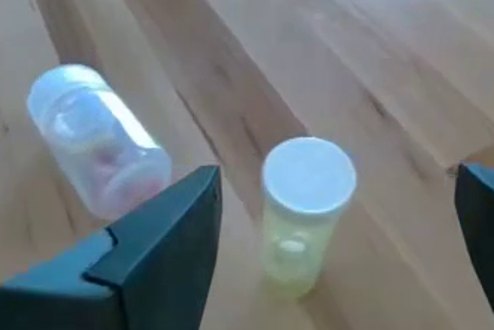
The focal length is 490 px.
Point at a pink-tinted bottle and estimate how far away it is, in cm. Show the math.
Position in the image: (97, 142)
Edges: (57, 163), (132, 111)
Size in the image = √((132 - 57)² + (163 - 111)²) = 91 px
True size ≈ 3.3 cm
Distance = focal length · true size / size in the image = 490 · 3.3 / 91 = 17.8 cm
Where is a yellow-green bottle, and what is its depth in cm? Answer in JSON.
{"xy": [303, 211], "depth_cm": 12.8}
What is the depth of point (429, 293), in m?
0.179
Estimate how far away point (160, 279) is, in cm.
6.9
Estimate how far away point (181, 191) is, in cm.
8.9
